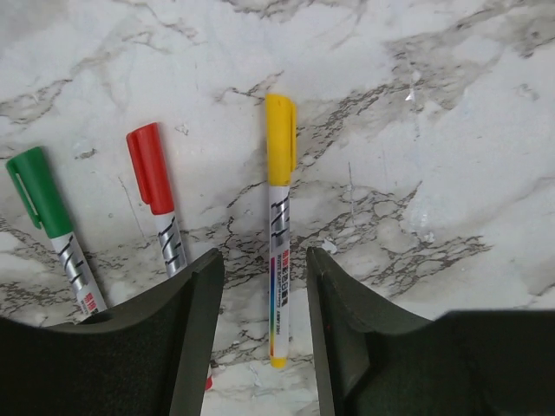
Prompt: If I drag the red-capped pen located at x=155, y=178 straight toward the yellow-capped pen located at x=279, y=217, which way does it move in the image, left or right?
Response: right

Prompt: If I pad the canvas so the green-capped pen located at x=39, y=204 ends up centred, which side needs the extra padding, left or right?
Response: left

Prompt: Suppose the yellow-capped pen located at x=279, y=217 leans over sideways onto the green-capped pen located at x=39, y=204. Which side of the yellow-capped pen located at x=279, y=217 should be propped, left or right, camera's view?
Response: left

Prompt: If a printed copy of the photo were rotated by 180 degrees once, where would the red-capped pen located at x=155, y=178 be, left or right?
Response: right

